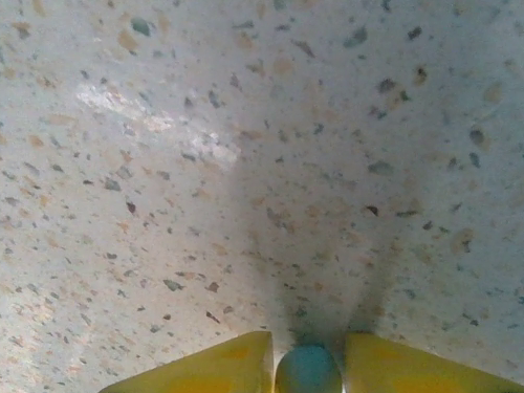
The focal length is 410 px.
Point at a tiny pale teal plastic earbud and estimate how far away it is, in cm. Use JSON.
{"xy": [308, 380], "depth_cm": 8.7}
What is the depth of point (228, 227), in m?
0.079
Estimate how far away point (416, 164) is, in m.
0.064
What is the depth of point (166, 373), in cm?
7.0
